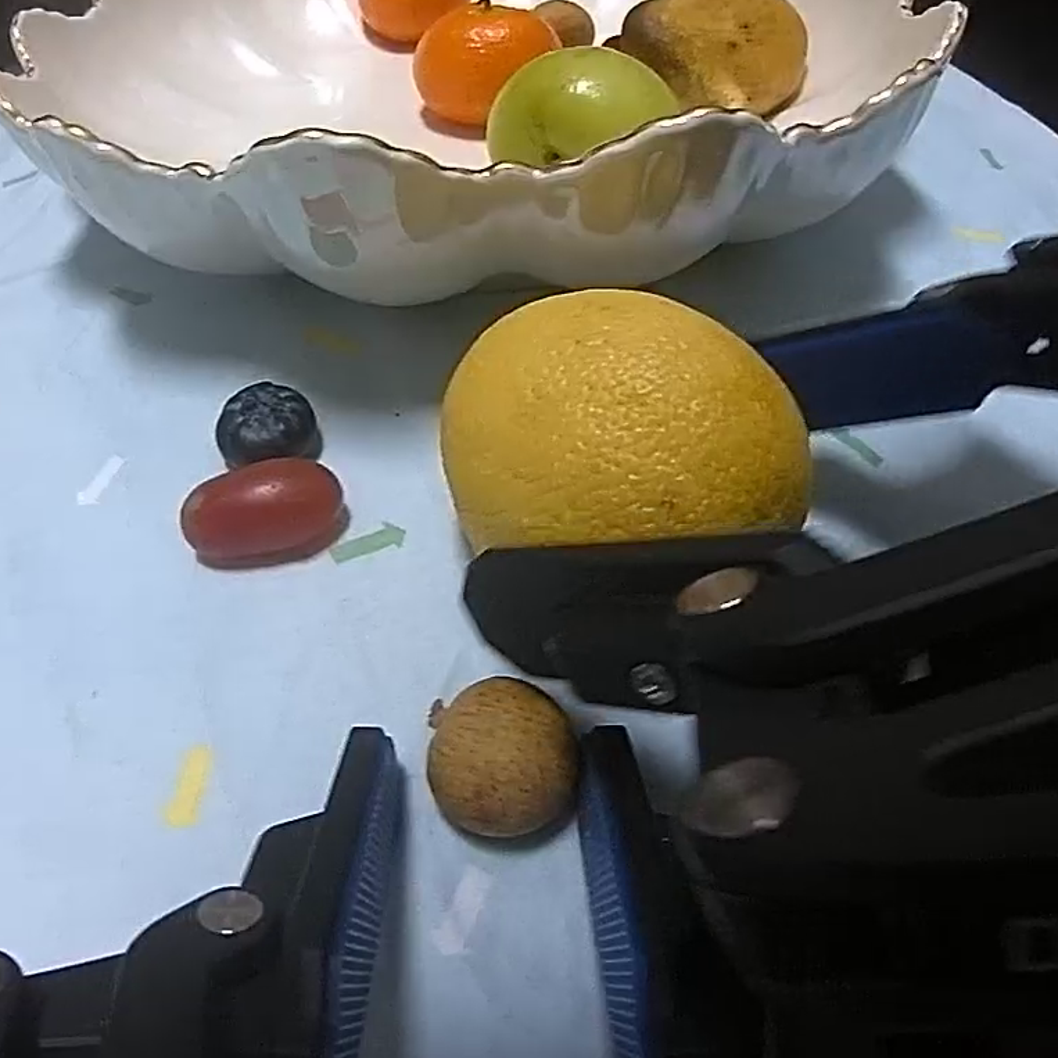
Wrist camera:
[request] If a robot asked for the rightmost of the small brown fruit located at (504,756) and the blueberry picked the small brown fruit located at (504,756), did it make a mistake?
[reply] no
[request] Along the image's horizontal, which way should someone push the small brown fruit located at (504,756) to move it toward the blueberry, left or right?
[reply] left
